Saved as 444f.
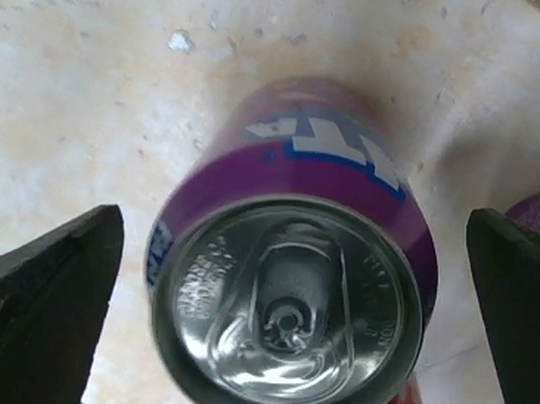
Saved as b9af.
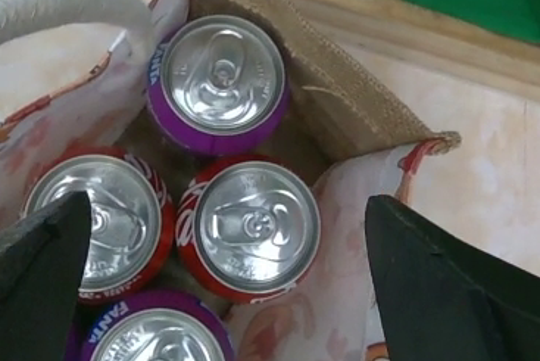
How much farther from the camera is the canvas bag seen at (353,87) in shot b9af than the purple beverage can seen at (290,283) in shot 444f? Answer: 12.2 cm
